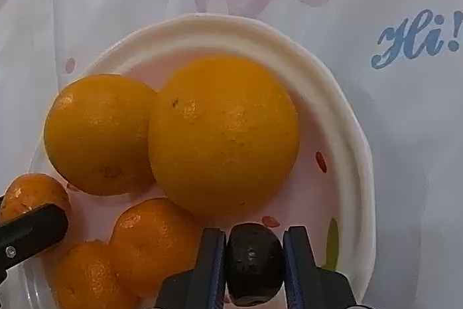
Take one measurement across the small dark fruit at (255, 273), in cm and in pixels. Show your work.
Physical size ≈ 2.4 cm
Edge pixels: (255, 223), (255, 305)
Size in the image = 305 − 223 = 82 px
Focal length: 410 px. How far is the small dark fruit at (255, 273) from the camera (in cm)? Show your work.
Depth = focal length × physical size ÷ size in the image = 410 × 2.4 ÷ 82 = 12.0 cm
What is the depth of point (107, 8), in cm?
24.4
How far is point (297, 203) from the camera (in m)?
0.16
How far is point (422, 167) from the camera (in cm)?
13.7
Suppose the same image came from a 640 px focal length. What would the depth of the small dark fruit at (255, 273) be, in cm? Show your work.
Depth = focal length × physical size ÷ size in the image = 640 × 2.4 ÷ 82 = 18.7 cm
